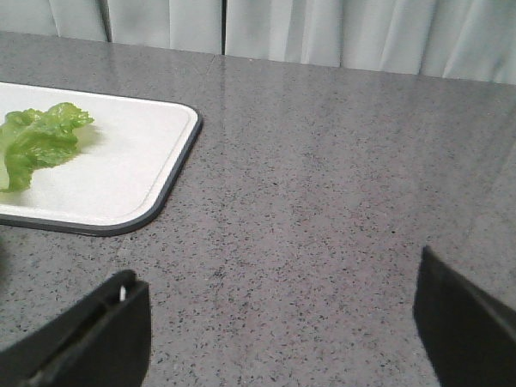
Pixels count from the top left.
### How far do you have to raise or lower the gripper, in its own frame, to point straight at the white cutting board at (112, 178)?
Down: 71 millimeters.

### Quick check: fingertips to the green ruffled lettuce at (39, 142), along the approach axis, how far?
~312 millimeters.

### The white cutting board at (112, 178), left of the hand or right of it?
Left.

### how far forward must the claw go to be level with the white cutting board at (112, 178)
~288 millimeters.

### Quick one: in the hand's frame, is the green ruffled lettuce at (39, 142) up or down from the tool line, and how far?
Down: 41 millimeters.

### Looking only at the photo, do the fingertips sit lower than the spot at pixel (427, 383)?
No.

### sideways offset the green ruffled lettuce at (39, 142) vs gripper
Left: 238 millimeters.

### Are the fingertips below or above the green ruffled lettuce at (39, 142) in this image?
Below.

